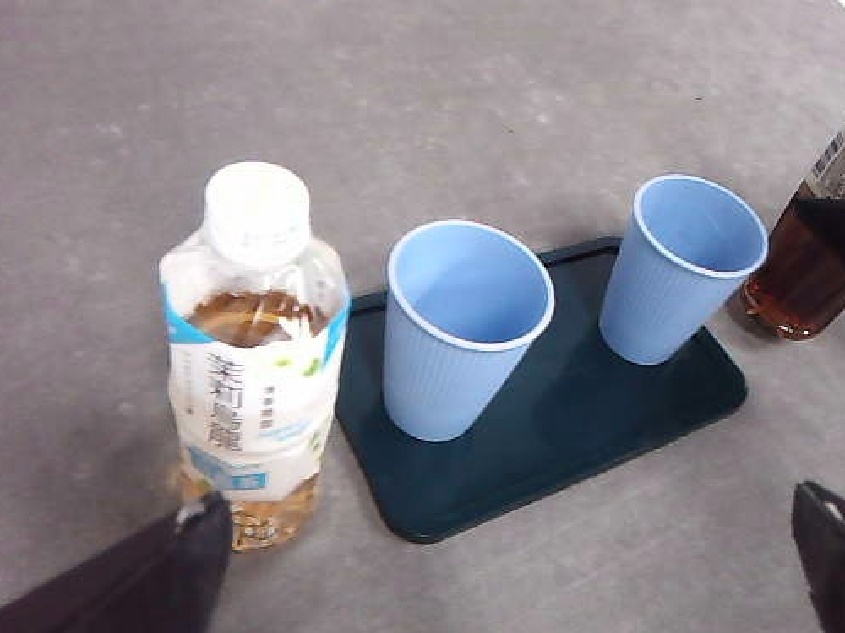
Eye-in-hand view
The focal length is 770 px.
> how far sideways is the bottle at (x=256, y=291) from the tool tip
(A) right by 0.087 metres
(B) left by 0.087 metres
B
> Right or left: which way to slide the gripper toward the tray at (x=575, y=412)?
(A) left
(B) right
B
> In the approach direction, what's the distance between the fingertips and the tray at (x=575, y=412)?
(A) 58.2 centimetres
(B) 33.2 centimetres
B
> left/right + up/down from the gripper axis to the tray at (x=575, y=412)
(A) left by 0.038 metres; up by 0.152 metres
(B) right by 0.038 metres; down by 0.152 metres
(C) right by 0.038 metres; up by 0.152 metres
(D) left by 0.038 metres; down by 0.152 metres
B
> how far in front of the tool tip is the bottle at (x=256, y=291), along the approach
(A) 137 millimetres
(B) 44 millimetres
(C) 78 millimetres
A
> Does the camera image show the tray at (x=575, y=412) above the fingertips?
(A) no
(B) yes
B
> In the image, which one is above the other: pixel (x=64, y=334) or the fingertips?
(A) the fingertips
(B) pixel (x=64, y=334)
B
